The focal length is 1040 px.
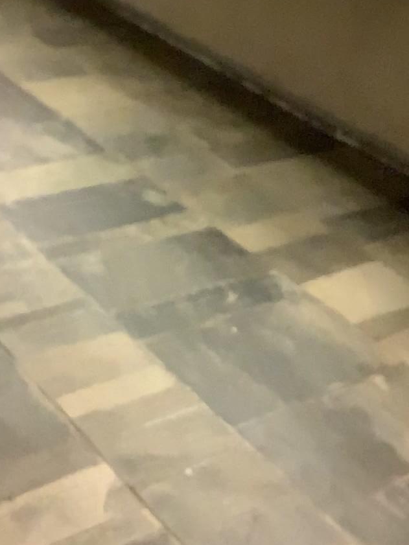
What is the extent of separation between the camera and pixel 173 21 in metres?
4.50

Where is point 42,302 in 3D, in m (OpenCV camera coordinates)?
(-0.40, 0.07, 2.57)

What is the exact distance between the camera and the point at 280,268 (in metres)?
2.93

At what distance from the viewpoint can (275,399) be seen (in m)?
2.42

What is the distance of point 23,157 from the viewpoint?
3.19 m

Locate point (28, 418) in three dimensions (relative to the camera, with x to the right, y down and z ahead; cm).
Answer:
(-37, 31, 220)

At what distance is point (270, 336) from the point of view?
8.66 feet

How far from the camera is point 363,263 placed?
3047mm

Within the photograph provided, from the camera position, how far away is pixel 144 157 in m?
3.34

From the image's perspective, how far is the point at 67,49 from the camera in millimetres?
4038

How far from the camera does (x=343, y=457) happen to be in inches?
90.2
